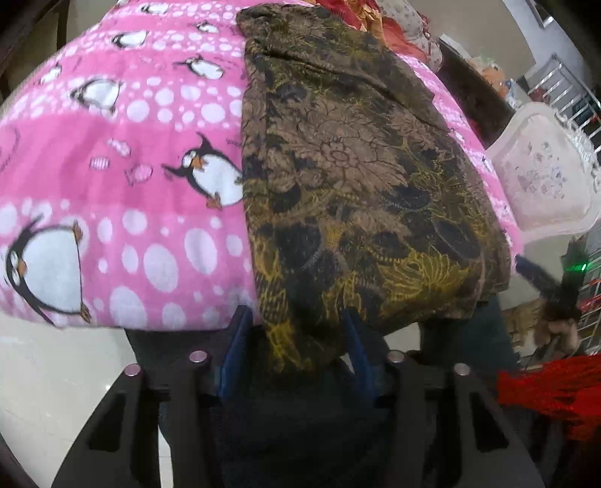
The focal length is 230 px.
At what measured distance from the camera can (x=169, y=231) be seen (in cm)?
10.0

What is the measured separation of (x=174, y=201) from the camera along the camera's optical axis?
0.108m

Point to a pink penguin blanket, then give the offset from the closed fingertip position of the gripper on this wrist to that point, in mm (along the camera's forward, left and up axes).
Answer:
(124, 195), offset (-38, 89, 64)

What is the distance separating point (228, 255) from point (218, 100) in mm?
134

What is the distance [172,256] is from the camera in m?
0.097

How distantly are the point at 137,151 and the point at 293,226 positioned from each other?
0.351 ft

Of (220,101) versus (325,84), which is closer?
(220,101)

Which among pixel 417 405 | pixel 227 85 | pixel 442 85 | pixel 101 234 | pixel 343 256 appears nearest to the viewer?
pixel 417 405

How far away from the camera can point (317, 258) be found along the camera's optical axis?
127mm

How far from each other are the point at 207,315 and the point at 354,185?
134 mm

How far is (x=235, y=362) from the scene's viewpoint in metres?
0.080

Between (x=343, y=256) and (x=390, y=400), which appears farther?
(x=343, y=256)

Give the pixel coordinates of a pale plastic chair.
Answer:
(541,176)

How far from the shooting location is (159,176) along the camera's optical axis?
108 mm

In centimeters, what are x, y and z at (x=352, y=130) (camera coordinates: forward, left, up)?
(19.7, -5.3, 11.8)

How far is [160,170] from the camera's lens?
4.31 inches

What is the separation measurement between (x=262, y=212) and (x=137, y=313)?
0.082m

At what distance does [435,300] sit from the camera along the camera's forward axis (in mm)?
156

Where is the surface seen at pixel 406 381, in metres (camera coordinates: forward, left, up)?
(0.060, -0.035, -0.042)
